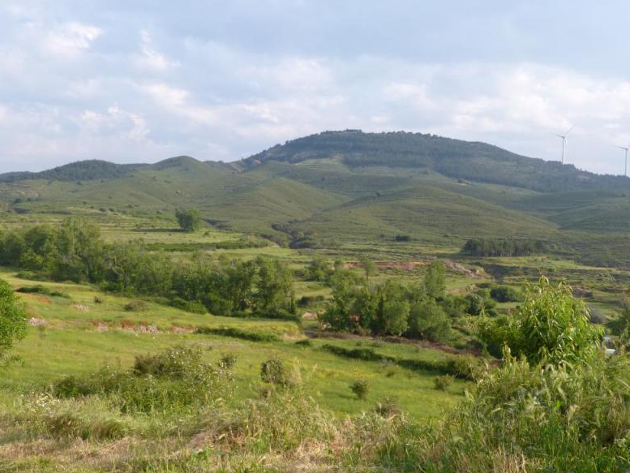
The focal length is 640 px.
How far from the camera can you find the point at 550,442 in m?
5.54

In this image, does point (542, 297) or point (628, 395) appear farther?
point (542, 297)

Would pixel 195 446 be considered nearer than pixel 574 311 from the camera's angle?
Yes

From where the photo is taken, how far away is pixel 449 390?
50.8 meters

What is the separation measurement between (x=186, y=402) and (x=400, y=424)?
15.2 m

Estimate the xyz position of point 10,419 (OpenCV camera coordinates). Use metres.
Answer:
(-4.11, 2.50, 8.84)

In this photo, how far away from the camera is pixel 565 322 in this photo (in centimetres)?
1011

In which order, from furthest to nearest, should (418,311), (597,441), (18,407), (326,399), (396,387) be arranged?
(418,311) > (396,387) > (326,399) > (18,407) > (597,441)

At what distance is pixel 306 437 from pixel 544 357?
3418 millimetres

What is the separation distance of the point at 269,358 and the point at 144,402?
120 feet

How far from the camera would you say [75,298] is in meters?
75.3

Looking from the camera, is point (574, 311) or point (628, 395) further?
point (574, 311)

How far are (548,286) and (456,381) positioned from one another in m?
44.5

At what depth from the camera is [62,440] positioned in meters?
7.69

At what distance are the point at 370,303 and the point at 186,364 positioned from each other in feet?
163

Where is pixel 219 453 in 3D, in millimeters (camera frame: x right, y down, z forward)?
(-987, 2261, 6577)

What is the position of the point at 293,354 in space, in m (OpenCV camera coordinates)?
(-1.84, 10.68, 56.90)

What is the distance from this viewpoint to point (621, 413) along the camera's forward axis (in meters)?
5.61

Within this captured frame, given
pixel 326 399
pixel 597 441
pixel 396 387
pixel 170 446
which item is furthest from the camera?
pixel 396 387

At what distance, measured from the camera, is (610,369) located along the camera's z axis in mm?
6637

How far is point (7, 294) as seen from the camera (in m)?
32.3

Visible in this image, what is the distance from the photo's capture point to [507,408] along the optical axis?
641cm

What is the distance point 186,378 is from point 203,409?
19820 mm
